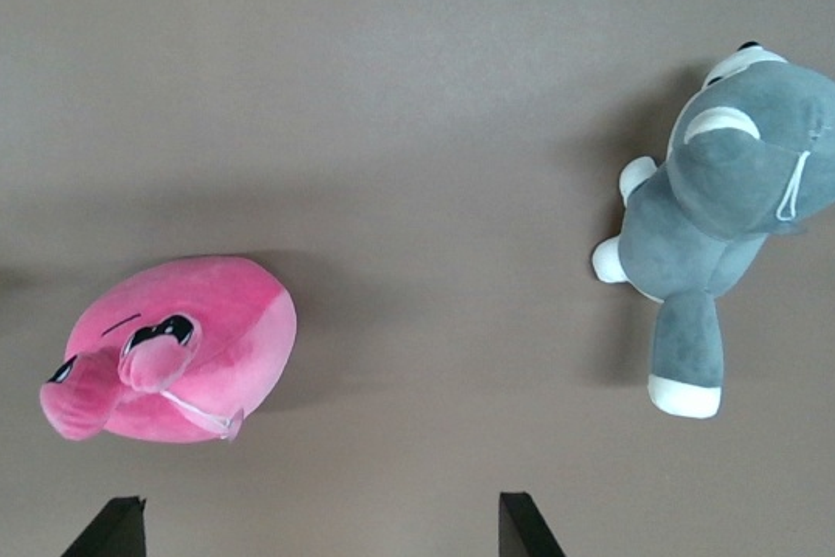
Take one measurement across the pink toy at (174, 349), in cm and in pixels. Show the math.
Actual span ≈ 16.9 cm
Edge pixels: (65, 349), (291, 349)
Span in the image = 291 − 65 = 226 px
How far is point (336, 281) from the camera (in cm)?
55.4
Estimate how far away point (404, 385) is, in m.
0.58
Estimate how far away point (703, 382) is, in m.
0.45
